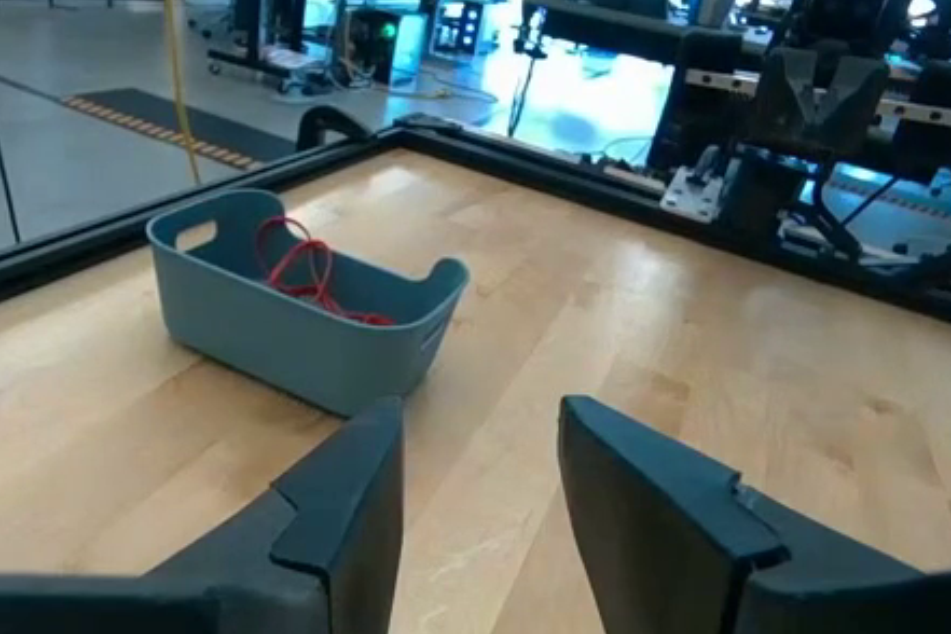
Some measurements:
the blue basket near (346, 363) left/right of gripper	left
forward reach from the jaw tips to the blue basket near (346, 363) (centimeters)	19.4
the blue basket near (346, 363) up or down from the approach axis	down
